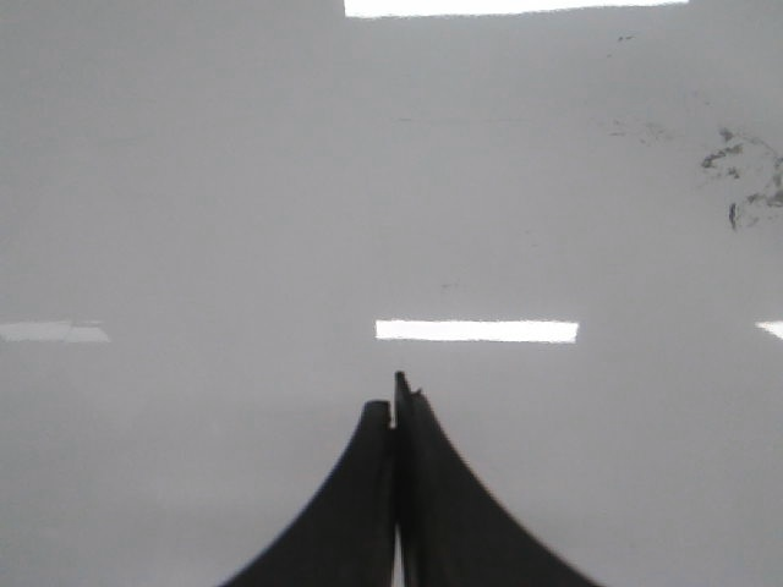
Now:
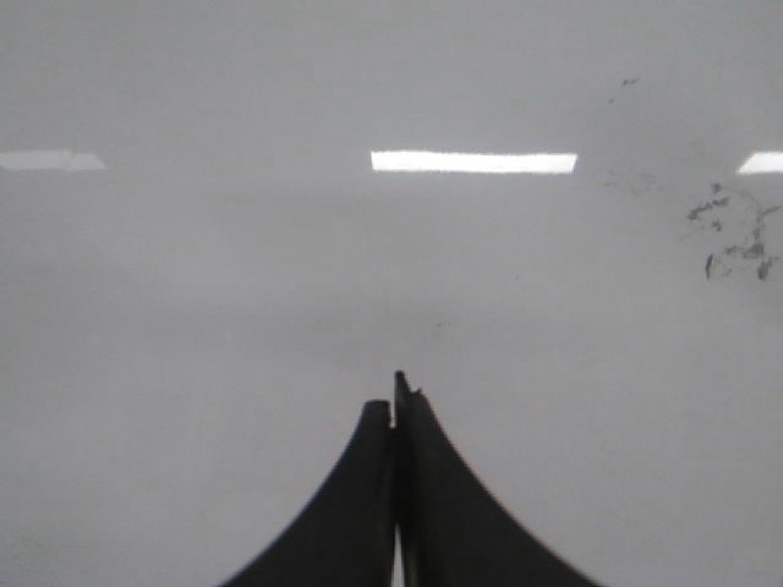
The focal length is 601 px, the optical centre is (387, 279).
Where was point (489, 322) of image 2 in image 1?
[499, 283]
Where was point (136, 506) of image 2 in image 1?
[82, 522]
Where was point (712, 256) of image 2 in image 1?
[734, 205]
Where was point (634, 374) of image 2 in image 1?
[668, 339]
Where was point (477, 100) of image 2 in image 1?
[474, 61]
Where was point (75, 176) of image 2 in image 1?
[68, 144]
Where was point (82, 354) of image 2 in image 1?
[46, 331]
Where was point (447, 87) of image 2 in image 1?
[444, 50]
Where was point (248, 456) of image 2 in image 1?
[222, 452]
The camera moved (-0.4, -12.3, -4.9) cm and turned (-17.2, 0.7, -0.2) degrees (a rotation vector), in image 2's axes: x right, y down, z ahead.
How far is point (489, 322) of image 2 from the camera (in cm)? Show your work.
Match in image 1: (499, 283)
Lens distortion: small
With the camera's turn undone = (499, 283) rotated by (17.2, -0.7, 0.2) degrees = (496, 98)
Disparity in y = 98 - 322 = -224 px
Pixels from centre = 98 - 279 = -181 px
Depth = (focal length * move down - pixels from centre * move ahead) / disparity = (601 * (-12.3) - (-181) * (-4.9)) / (-224) = (-7392.3 - 886.9) / (-224) = -8279.2 / (-224) = 37.0 cm
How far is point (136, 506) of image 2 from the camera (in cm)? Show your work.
Match in image 1: (82, 522)
Lens distortion: small
With the camera's turn undone = (82, 522) rotated by (17.2, -0.7, 0.2) degrees = (94, 329)
Disparity in y = 329 - 506 = -177 px
Pixels from centre = 329 - 279 = 50 px
Depth = (focal length * move down - pixels from centre * move ahead) / disparity = (601 * (-12.3) - 50 * (-4.9)) / (-177) = (-7392.3 - (-245)) / (-177) = -7147.3 / (-177) = 40.4 cm
